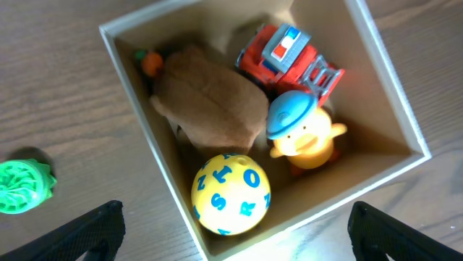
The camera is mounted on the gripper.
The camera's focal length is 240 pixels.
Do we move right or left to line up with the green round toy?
Left
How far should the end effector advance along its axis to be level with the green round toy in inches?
4.3 in
